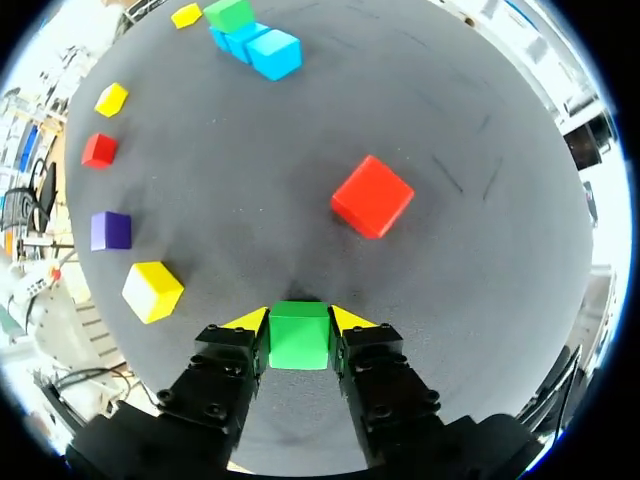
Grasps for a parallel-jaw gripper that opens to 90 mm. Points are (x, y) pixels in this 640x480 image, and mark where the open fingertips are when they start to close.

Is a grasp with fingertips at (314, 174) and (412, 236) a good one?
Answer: Yes

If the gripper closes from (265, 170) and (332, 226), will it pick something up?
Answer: No

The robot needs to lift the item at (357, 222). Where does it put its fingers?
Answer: [[331, 174], [398, 233]]

